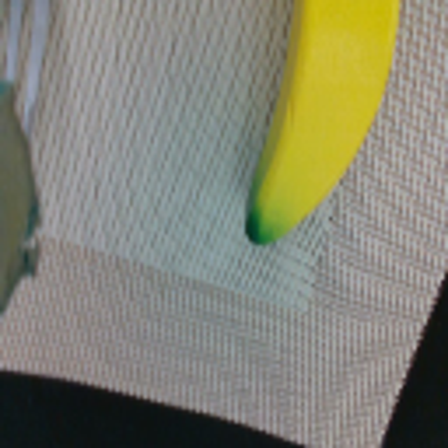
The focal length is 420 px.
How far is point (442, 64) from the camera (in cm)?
11.6
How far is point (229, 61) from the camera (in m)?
0.12
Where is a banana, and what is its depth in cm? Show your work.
Location: (327, 106)
Edge pixels: (276, 110), (365, 131)
Size in the image = √((365 − 276)² + (131 − 110)²) = 91 px
Real size ≈ 2.0 cm
Depth = focal length × real size ÷ size in the image = 420 × 2.0 ÷ 91 = 9.2 cm
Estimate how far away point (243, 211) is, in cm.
13.1
